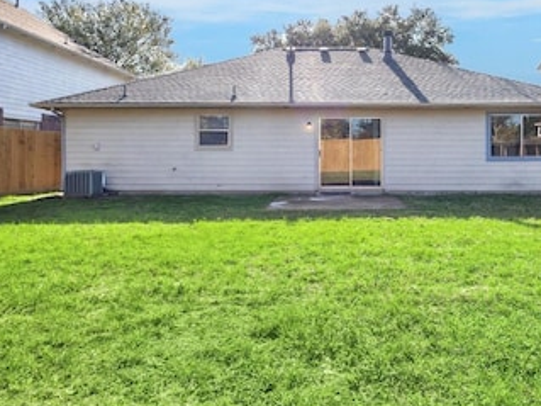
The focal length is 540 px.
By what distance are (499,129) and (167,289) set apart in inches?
418

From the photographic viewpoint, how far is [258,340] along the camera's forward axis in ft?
11.7

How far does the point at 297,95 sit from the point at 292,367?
1037cm

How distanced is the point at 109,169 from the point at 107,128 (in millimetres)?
1009

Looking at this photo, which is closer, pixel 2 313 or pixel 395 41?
pixel 2 313

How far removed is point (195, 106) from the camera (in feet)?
42.3

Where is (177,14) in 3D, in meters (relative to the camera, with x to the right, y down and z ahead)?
(-6.81, -14.04, 39.90)

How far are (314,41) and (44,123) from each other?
21.1 metres

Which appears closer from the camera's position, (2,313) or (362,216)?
(2,313)

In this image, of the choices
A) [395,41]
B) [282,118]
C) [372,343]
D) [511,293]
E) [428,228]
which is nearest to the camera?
[372,343]

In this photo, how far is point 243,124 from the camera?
43.6 feet

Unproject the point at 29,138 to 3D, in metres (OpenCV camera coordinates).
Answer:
(-6.63, -1.85, 15.70)

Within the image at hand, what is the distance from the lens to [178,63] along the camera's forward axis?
44.3 metres

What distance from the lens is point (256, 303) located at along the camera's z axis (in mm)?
4240

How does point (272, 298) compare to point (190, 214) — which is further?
point (190, 214)

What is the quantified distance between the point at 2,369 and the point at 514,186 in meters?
12.1

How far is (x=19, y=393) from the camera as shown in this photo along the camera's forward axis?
3.10m

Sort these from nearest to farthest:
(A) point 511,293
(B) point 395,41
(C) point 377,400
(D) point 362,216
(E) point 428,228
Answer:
(C) point 377,400 < (A) point 511,293 < (E) point 428,228 < (D) point 362,216 < (B) point 395,41

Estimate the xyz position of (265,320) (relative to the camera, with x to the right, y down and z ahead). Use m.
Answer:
(-0.02, 0.80, 3.85)

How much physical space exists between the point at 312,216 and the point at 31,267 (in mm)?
4572

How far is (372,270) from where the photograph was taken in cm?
498

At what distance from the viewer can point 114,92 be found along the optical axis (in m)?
13.8

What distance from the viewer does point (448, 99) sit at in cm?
1241
